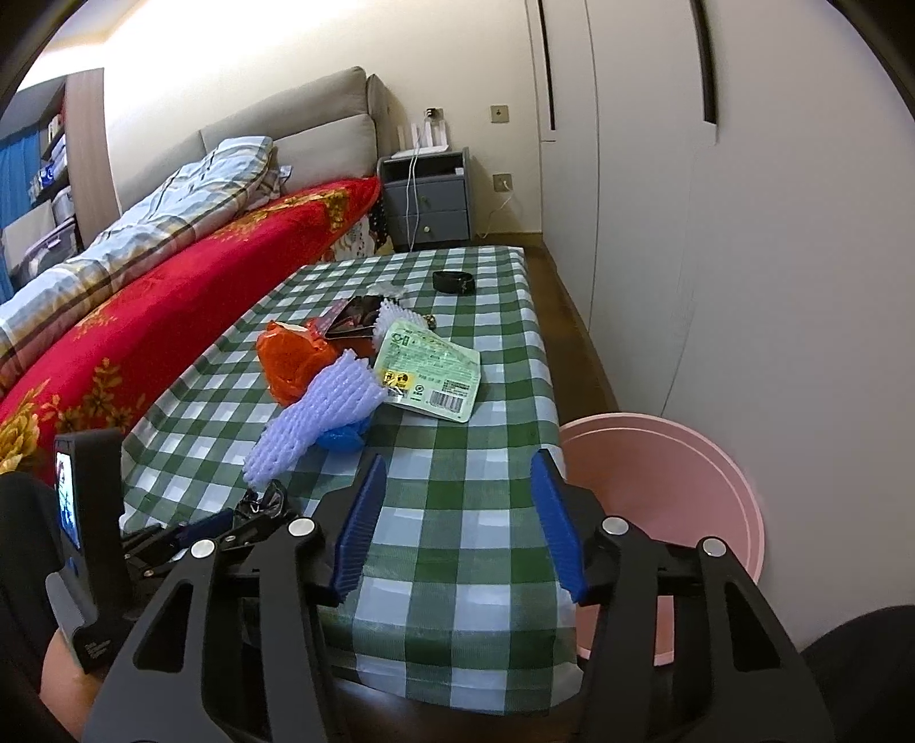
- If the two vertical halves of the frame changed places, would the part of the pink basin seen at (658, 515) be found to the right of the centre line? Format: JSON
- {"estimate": "no"}
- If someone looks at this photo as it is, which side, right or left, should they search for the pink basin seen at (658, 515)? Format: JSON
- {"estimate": "right"}
